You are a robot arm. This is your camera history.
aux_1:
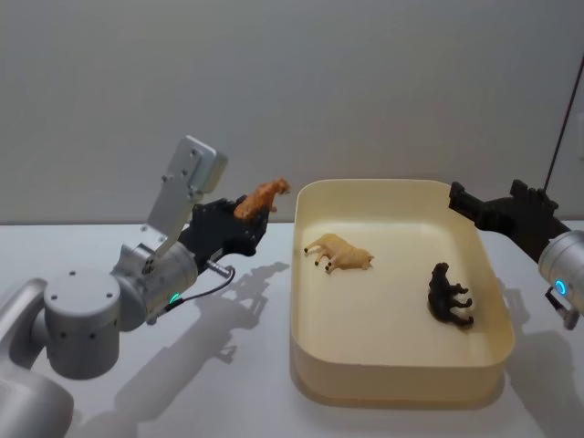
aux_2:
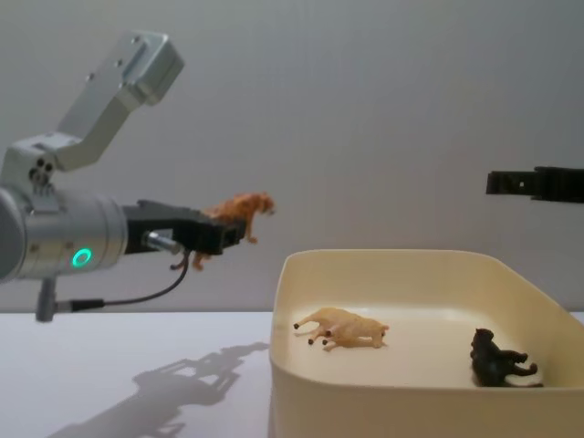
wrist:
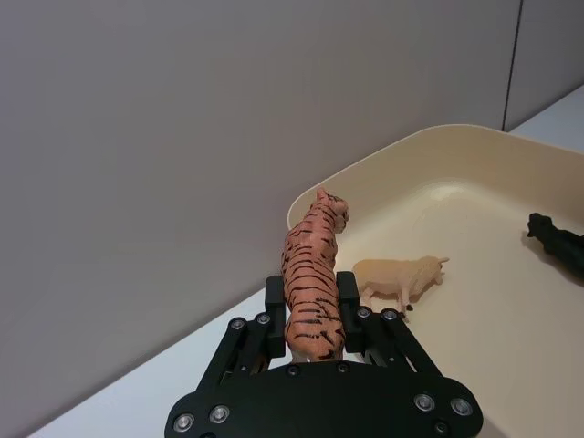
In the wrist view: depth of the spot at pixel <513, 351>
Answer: I'd estimate 269 millimeters.
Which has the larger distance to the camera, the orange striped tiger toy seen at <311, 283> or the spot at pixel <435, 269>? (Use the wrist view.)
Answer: That's the spot at pixel <435, 269>.
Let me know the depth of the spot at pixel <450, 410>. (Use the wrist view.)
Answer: Around 100 millimeters.
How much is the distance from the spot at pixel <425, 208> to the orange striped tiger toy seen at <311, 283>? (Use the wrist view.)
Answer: That's roughly 291 millimeters.
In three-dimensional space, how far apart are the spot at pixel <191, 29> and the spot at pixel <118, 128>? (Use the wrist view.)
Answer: About 79 millimeters, straight-line.
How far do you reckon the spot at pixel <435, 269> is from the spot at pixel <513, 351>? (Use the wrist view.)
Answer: My estimate is 85 millimeters.
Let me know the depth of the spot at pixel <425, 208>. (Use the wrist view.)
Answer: Its depth is about 405 millimeters.
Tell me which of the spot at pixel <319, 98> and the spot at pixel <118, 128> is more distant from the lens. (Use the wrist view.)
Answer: Probably the spot at pixel <319, 98>.
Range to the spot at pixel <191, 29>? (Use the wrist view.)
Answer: I'd estimate 227 millimeters.
